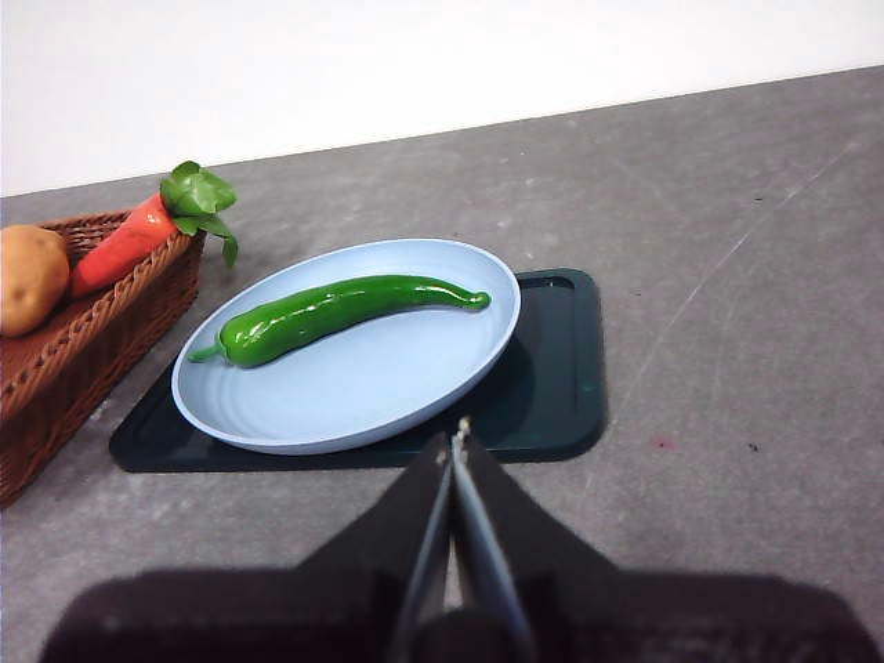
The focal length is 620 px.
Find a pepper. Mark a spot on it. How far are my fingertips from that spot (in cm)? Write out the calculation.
Where the fingertips would meet: pixel (458, 479), depth ~ 12.3 cm
Pepper: pixel (283, 325), depth ~ 37.1 cm
Ahead = object depth - fingertip depth = 37.1 - 12.3 = 24.8 cm
Right of the fingertips ~ -10.2 cm
Down from the fingertips ~ -3.2 cm
Total distance = sqrt(ahead**2 + right**2 + down**2) = sqrt(24.8**2 + (-10.2)**2 + (-3.2)**2) = 27.0 cm
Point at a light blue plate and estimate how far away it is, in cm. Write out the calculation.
Pixel: (366, 383)
Opposite edges: (177, 405), (518, 291)
Span in pixels = sqrt((518 - 177)**2 + (405 - 291)**2) = 360 px
Real span ~ 19.0 cm
Depth = focal length * real span / span in pixels = 620 * 19.0 / 360 = 32.7 cm
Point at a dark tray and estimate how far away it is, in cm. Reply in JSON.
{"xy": [535, 408], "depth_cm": 30.9}
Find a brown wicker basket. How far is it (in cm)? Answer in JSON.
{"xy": [62, 366], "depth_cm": 32.6}
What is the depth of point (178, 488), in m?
0.32
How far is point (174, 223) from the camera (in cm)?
44.9
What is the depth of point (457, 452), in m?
0.12
